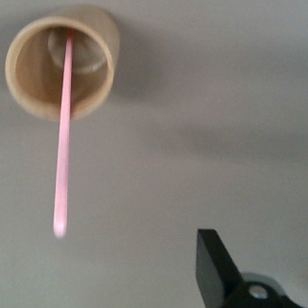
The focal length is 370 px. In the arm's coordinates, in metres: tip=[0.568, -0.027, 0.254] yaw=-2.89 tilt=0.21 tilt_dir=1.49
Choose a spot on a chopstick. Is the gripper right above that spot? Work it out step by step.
Chopstick: at (62, 149)
Where the gripper would land: (119, 83)
Error right in the picture ≈ -0.032 m
Error up in the picture ≈ -0.004 m
Picture right, in the arm's axes = (cos(yaw), sin(yaw)) = (cos(-2.89), sin(-2.89)) = (-0.969, -0.249)
Picture up, in the arm's axes = (-sin(yaw), cos(yaw)) = (0.249, -0.969)
Move = error right × picture right + error up × picture up = -0.032 × (-0.969, -0.249) + (-0.004) × (0.249, -0.969) = (0.030, 0.012) m
Target = tip + move = (0.568, -0.027) + (0.030, 0.012) = (0.598, -0.015) m
Length of the move = √(0.030² + 0.012²) = 0.032 m
Lined up (within 0.02 m)? 0.032 ≥ 0.02, so no
